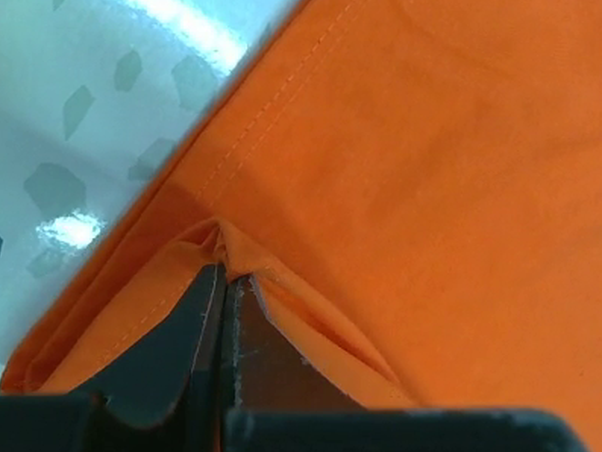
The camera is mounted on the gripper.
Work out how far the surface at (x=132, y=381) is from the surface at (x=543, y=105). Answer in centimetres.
20.1 cm
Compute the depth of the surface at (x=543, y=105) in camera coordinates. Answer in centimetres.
23.0 cm
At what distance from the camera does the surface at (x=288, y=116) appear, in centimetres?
18.4 cm
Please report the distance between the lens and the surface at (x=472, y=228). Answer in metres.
0.239 m
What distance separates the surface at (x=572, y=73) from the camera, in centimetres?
23.0 cm
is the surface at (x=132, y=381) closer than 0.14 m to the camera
yes
